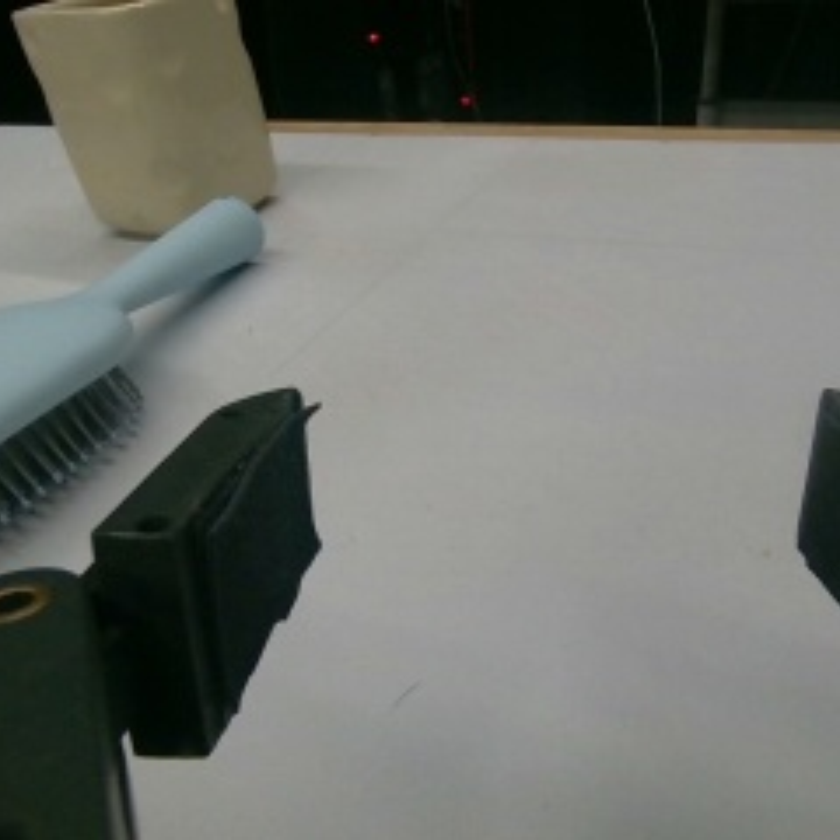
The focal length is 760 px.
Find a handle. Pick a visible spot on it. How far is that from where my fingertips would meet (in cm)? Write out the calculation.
Where the fingertips would meet: pixel (556, 464), depth ≈ 11.2 cm
Handle: pixel (215, 239), depth ≈ 32.0 cm
Forward = object depth − fingertip depth = 32.0 − 11.2 = 20.8 cm
Right of the fingertips ≈ -12.7 cm
Down from the fingertips ≈ -8.2 cm
Total distance = √(forward² + right² + down²) = √(20.8² + (-12.7)² + (-8.2)²) = 25.7 cm
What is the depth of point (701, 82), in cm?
153.8
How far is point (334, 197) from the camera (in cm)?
42.0
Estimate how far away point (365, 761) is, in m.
0.150
